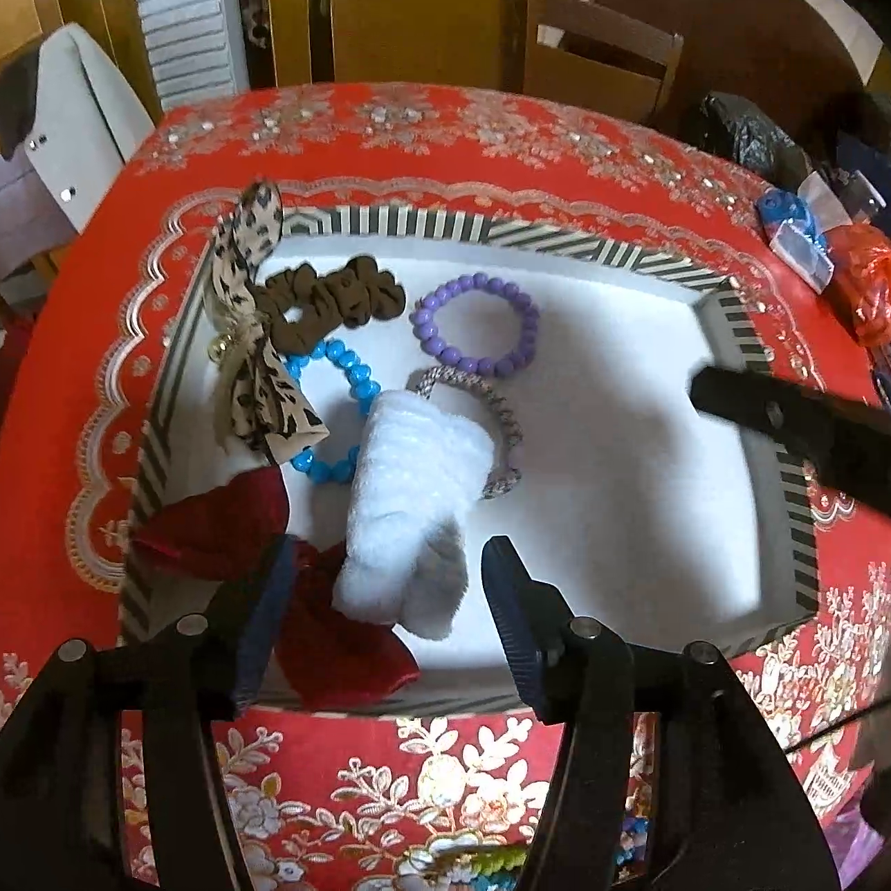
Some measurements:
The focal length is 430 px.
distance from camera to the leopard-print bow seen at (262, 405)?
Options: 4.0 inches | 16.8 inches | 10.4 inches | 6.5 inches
6.5 inches
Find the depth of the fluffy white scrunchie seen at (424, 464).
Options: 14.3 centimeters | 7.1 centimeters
14.3 centimeters
